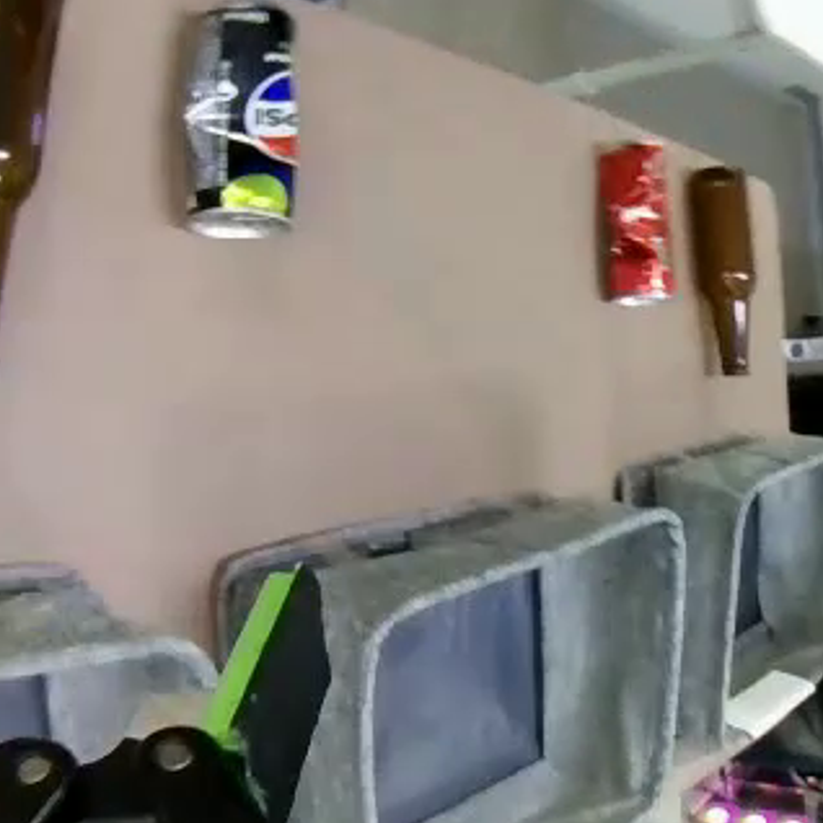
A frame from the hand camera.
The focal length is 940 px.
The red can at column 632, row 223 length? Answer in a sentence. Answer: I make the red can at column 632, row 223 about 12.5cm.
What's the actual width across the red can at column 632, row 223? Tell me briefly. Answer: roughly 5.5cm
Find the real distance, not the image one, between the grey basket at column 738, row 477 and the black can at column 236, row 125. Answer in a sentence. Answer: It comes to 46.3cm.
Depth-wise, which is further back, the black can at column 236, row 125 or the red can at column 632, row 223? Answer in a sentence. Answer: The red can is farther.
